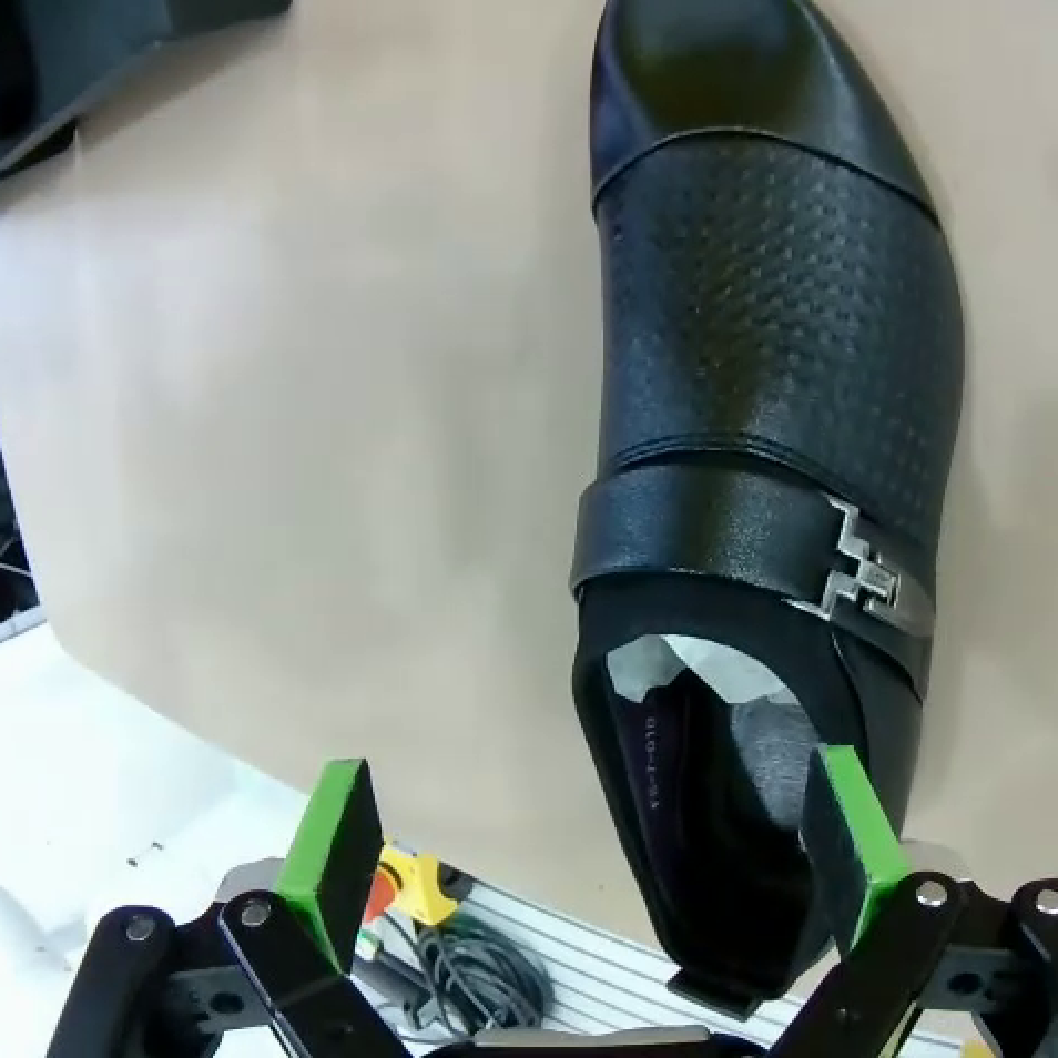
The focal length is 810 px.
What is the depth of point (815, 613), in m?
0.155
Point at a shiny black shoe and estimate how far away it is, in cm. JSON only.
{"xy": [764, 504], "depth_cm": 15.9}
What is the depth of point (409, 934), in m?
0.645
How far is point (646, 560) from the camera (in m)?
0.164
